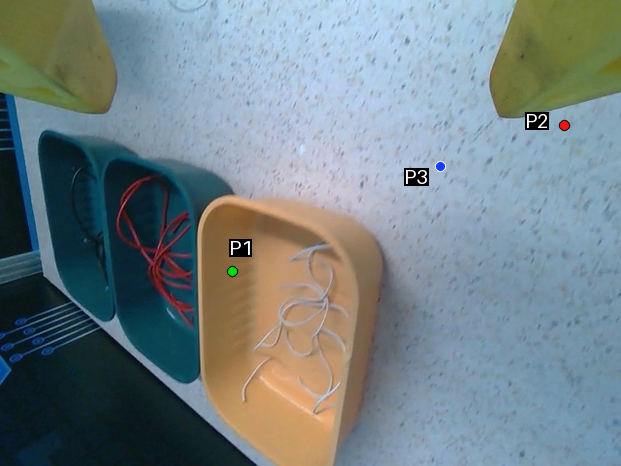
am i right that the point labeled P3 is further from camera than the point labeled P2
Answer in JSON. {"result": true}
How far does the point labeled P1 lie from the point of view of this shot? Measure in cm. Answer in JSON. {"result_cm": 37.2}
